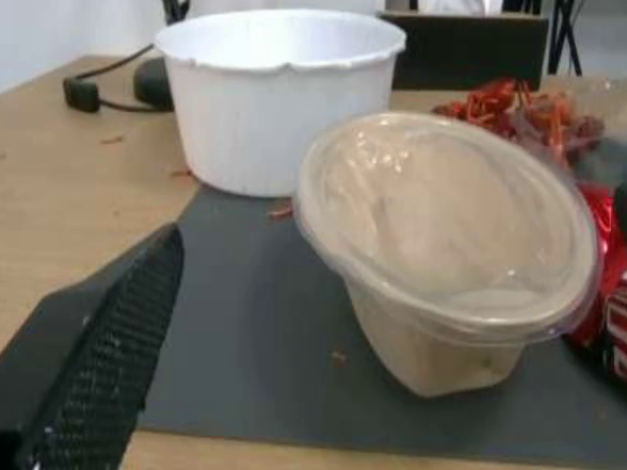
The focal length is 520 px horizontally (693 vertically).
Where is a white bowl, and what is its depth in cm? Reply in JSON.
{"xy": [261, 79], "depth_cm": 38.2}
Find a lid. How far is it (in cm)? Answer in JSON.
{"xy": [456, 223], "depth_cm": 29.5}
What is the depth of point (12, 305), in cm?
31.8
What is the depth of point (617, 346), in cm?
25.2
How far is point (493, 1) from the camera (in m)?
0.731
